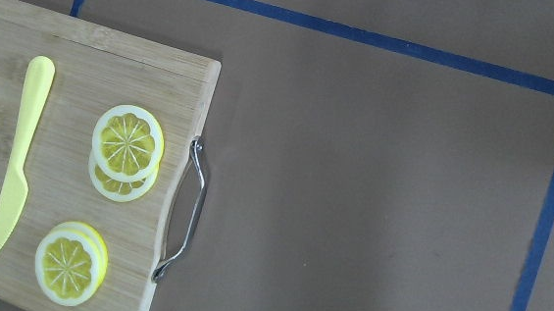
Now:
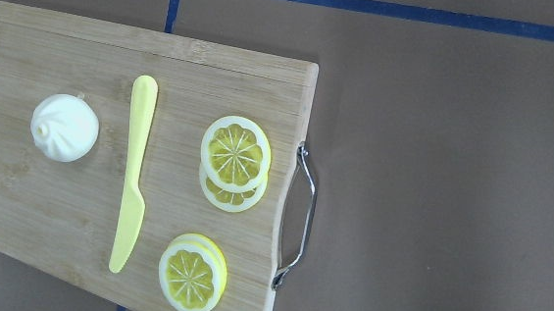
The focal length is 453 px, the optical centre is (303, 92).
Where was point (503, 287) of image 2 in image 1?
[371, 286]
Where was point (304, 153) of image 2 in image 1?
[197, 147]
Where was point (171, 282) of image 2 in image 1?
[47, 270]
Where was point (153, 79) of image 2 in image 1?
[51, 61]
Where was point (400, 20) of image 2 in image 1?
[301, 28]
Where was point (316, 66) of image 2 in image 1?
[218, 63]
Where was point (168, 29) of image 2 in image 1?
[73, 13]
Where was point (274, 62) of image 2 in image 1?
[176, 55]
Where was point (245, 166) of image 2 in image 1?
[136, 156]
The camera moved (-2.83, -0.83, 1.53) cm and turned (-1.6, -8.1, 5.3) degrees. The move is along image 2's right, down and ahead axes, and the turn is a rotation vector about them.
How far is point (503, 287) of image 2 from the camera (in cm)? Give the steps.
Match in image 1: (371, 286)
Lens distortion: small
Corrected for the turn = (371, 286) rotated by (1.6, 8.1, -5.3) degrees = (455, 267)
Shift in x = 455 - 503 = -48 px
Pixels from centre = 455 - 303 = 152 px
Depth = (focal length · move right - pixels from centre · move ahead) / shift = (453 · (-2.83) - 152 · 1.53) / (-48) = (-1281.99 - 232.56) / (-48) = -1514.55 / (-48) = 31.6 cm
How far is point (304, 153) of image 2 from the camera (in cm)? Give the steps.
Match in image 1: (197, 147)
Lens distortion: small
Corrected for the turn = (197, 147) rotated by (1.6, 8.1, -5.3) degrees = (268, 140)
Shift in x = 268 - 304 = -36 px
Pixels from centre = 268 - 303 = -35 px
Depth = (focal length · move right - pixels from centre · move ahead) / shift = (453 · (-2.83) - (-35) · 1.53) / (-36) = (-1281.99 - (-53.55)) / (-36) = -1228.44 / (-36) = 34.1 cm
